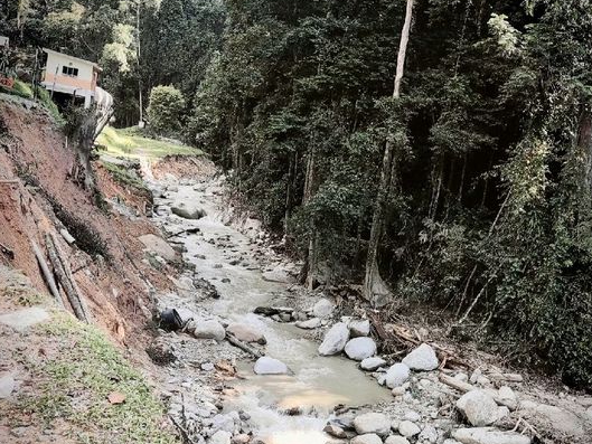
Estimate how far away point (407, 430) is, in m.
7.551
